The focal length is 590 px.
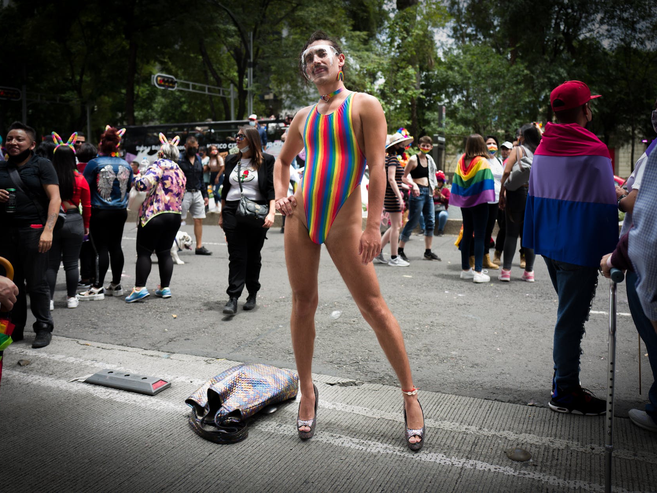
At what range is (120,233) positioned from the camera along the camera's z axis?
699 cm

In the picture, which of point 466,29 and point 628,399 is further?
point 466,29

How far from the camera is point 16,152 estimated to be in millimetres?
4908

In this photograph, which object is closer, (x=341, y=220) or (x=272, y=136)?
(x=341, y=220)

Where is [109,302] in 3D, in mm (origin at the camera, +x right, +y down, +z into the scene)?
(-2434, 624, 6648)

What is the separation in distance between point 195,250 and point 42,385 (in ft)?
20.8

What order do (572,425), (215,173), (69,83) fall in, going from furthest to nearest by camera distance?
(69,83) > (215,173) > (572,425)

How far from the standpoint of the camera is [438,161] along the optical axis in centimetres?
2057

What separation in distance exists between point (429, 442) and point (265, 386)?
3.28 ft

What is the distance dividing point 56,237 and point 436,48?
2701 centimetres

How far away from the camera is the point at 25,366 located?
14.6 ft

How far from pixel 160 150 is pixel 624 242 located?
5501 mm

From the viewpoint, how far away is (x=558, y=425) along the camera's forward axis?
331 centimetres

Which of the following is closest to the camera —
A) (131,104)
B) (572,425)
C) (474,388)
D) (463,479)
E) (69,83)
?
(463,479)

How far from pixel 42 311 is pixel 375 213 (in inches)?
138

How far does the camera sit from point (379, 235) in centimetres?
293

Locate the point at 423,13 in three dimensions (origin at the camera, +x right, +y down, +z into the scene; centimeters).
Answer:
(393, -964, 2460)

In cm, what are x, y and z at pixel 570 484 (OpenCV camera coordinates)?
(110, 108, 268)

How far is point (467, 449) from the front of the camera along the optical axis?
304cm

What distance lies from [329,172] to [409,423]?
136 centimetres

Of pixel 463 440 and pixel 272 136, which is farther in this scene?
pixel 272 136

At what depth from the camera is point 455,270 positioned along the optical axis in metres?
8.59

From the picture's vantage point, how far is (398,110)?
21.9 m
